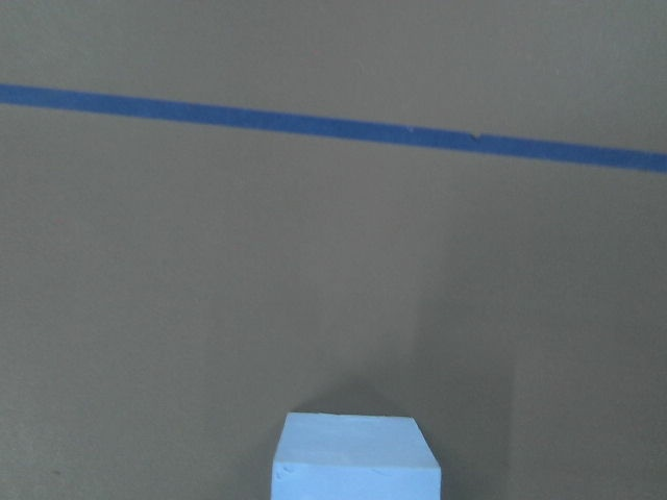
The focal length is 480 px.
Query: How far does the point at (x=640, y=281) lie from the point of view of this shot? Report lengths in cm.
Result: 23.4 cm
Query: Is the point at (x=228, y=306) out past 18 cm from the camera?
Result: yes
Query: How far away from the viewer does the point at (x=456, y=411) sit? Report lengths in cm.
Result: 22.7 cm
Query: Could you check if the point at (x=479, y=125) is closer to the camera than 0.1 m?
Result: no
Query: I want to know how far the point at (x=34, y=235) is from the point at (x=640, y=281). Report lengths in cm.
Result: 29.2 cm
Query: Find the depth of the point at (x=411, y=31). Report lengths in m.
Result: 0.242 m
